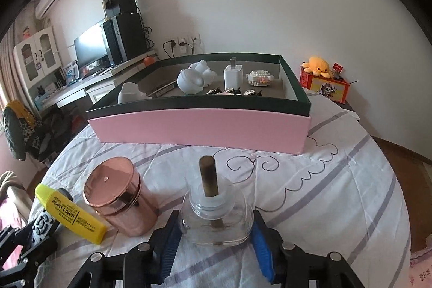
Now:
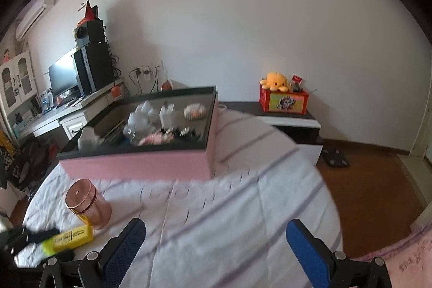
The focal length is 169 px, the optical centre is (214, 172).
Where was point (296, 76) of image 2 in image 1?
[337, 64]
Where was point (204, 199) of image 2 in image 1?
[300, 177]
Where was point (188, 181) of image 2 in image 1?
[274, 153]
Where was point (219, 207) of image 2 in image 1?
[320, 188]
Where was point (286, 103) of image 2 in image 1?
[327, 89]
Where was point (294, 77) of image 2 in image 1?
[335, 65]
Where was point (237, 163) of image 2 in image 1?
[323, 139]
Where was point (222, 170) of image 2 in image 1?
[311, 145]
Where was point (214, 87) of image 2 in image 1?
[279, 56]
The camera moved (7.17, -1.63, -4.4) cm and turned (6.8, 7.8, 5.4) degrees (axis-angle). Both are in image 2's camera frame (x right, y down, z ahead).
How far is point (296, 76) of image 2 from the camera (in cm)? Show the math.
In image 1: (337, 64)
Lens distortion: too large to triangulate
Estimated depth ≈ 102.8 cm
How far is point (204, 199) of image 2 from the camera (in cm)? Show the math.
In image 1: (300, 177)
Lens distortion: too large to triangulate
Estimated depth ≈ 19.2 cm
